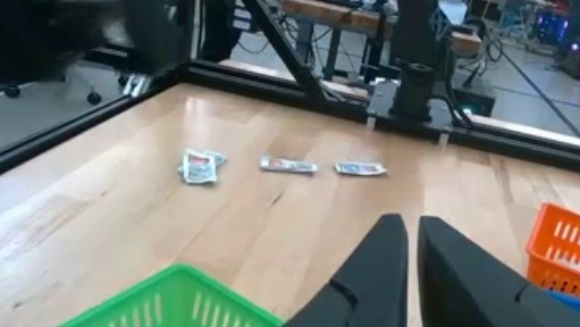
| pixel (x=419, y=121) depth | 771 mm. |
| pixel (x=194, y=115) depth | 734 mm. |
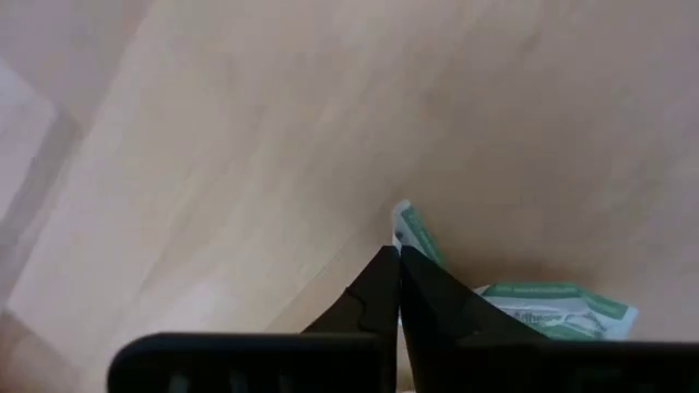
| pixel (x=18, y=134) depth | 129 mm. |
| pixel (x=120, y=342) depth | 148 mm. |
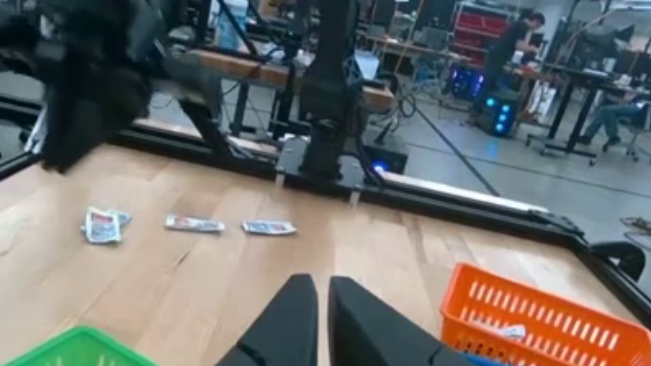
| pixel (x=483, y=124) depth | 4409 mm. |
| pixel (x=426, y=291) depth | 576 mm. |
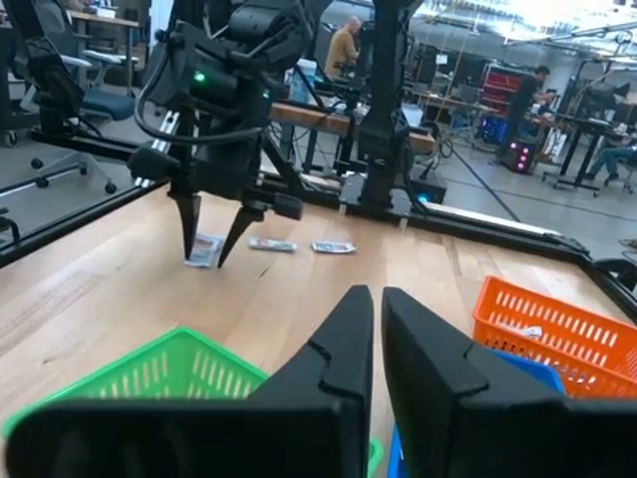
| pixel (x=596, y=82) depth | 3820 mm. |
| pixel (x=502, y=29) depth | 3748 mm. |
